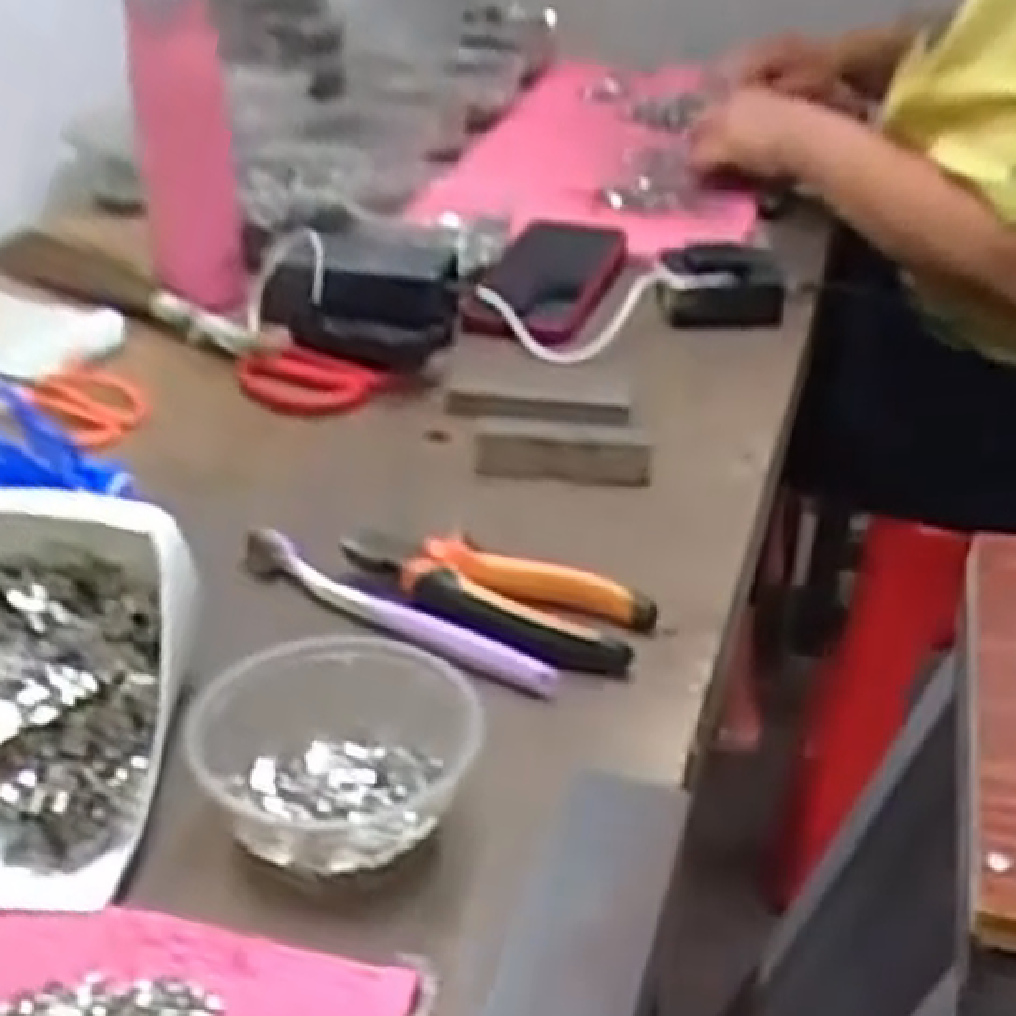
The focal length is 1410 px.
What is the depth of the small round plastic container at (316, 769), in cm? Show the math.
Opposite edges: (182, 743), (483, 743)
Actual span across the view ≈ 11.3 cm
Span in the image = 483 - 182 = 301 px
Distance = focal length × actual span / span in the image = 1410 × 11.3 / 301 = 52.9 cm
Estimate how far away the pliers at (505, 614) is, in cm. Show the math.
Opposite edges: (341, 540), (626, 674)
Actual span across the view ≈ 14.8 cm
Span in the image = √((626 - 341)² + (674 - 540)²) = 315 px
Distance = focal length × actual span / span in the image = 1410 × 14.8 / 315 = 66.2 cm
